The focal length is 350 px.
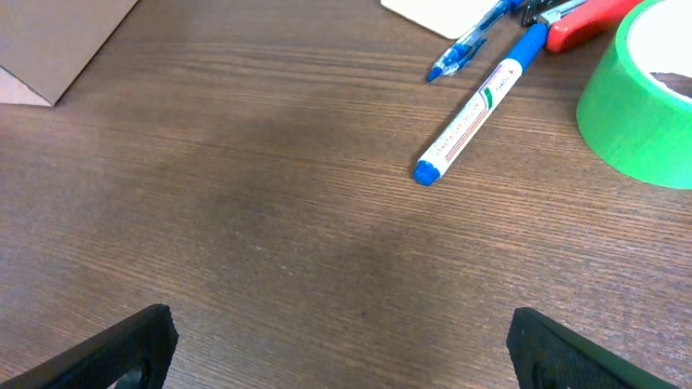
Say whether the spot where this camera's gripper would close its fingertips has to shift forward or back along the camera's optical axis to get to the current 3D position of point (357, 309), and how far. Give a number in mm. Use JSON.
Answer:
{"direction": "forward", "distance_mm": 84}

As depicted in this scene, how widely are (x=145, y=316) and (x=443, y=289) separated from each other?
5.34 inches

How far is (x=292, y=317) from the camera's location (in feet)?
0.602

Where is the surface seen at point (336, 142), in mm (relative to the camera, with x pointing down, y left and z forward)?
(-34, 4, 233)

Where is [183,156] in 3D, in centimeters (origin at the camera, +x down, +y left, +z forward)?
(-2.7, 11.6, 25.4)

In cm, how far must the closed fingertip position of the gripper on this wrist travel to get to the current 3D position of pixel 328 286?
9.4

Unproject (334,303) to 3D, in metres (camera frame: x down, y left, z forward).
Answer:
(0.057, 0.004, 0.183)

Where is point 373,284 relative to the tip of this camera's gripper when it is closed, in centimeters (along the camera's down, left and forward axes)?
(1.3, -1.6, 8.9)

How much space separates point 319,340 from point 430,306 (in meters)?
0.058

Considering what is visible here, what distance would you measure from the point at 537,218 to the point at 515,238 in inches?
0.65

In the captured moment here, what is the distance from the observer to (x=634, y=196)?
17.9 centimetres

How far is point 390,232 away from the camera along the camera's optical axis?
0.641 ft

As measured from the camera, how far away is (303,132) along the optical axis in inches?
9.58

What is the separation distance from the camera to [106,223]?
0.239 m

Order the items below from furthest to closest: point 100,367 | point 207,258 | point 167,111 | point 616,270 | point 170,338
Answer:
point 167,111 → point 207,258 → point 616,270 → point 170,338 → point 100,367

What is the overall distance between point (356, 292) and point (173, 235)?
4.89 inches

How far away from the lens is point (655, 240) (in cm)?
16.7

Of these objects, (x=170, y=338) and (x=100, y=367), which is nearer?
(x=100, y=367)

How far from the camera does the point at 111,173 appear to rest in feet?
0.856

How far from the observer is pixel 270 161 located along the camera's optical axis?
237 mm

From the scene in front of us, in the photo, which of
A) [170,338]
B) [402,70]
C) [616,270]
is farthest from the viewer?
[402,70]

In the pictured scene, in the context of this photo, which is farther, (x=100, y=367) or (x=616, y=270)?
(x=616, y=270)

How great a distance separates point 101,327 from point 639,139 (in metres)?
0.304

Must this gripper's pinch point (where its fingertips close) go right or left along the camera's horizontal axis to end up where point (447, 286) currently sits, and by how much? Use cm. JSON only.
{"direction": "right", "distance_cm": 5.2}

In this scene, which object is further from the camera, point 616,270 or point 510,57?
point 510,57

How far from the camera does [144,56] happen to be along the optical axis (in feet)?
1.070

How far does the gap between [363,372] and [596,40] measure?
0.255 meters
